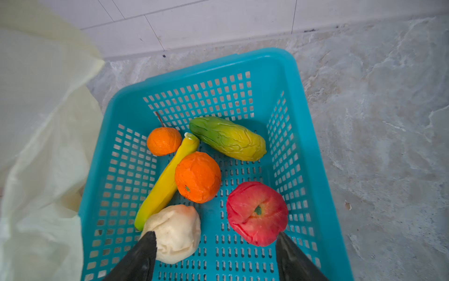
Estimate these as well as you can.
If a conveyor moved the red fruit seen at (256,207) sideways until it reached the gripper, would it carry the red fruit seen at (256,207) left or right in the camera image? Left
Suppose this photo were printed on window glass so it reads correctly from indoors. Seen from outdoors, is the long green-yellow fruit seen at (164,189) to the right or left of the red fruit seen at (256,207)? Right
